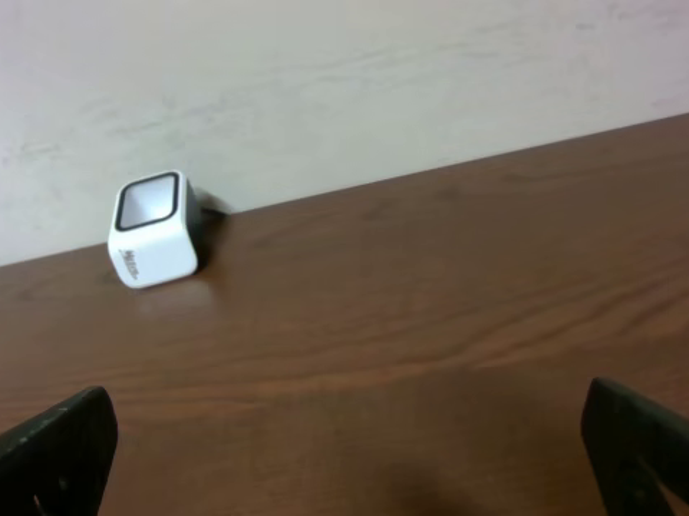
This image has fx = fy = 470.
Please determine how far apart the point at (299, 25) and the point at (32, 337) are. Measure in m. Approximately 0.445 metres
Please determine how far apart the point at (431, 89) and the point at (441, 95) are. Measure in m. Approximately 0.015 metres
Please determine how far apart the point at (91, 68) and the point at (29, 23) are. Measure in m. Approximately 0.073 metres
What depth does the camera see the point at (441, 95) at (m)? Approximately 0.564 metres
